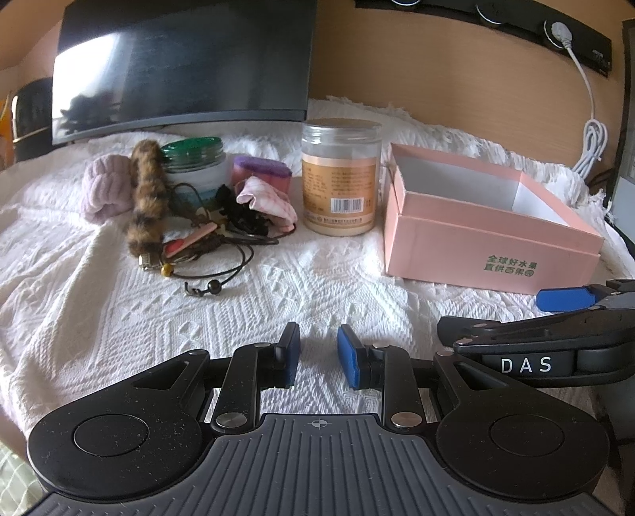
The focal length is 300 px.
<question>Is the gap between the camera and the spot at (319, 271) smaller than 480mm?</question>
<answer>Yes</answer>
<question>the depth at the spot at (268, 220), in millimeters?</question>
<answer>267mm, roughly.</answer>
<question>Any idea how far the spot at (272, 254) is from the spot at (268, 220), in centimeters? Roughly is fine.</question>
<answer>The distance is about 4cm.</answer>
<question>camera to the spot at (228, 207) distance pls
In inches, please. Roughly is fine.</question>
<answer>It's 10in away.</answer>
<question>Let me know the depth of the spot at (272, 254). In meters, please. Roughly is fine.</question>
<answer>Close to 0.24m.</answer>
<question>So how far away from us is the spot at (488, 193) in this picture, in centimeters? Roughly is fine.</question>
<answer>It's about 31cm away.</answer>
